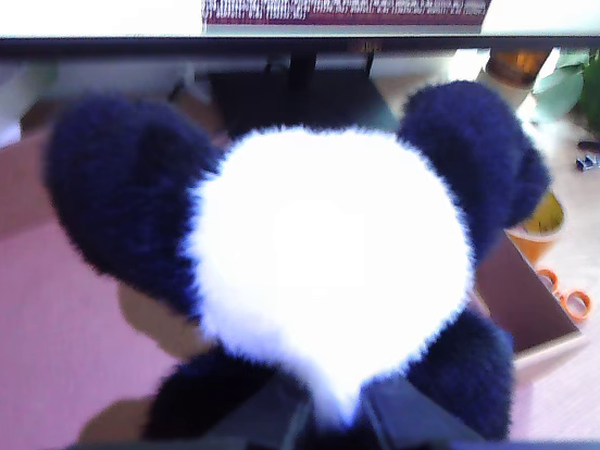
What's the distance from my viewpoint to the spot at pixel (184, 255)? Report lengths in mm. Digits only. 120
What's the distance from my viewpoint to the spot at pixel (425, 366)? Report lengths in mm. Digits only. 125
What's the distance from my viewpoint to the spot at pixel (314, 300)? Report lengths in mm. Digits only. 107
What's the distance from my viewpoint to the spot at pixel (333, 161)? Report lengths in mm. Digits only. 115
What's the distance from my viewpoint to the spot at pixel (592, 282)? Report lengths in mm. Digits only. 433
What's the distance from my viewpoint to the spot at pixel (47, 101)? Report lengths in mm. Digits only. 462
